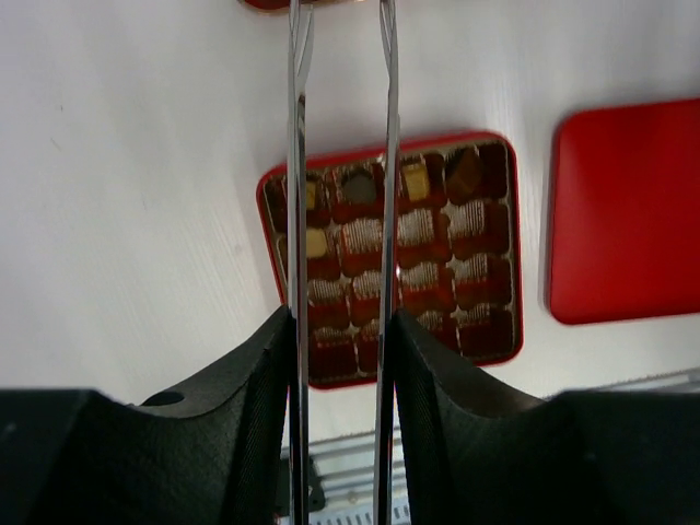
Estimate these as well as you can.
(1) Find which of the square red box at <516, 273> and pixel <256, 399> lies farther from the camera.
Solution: I'd go with the square red box at <516, 273>.
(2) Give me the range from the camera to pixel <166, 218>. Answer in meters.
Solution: Around 0.362 meters.
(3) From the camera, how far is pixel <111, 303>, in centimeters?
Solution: 38.8 centimeters.
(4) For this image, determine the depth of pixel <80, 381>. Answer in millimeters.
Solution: Approximately 416 millimeters.
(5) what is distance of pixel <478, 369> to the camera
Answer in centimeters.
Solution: Roughly 9.2 centimeters.
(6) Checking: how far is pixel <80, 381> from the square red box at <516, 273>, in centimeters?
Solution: Estimated: 41.5 centimeters.
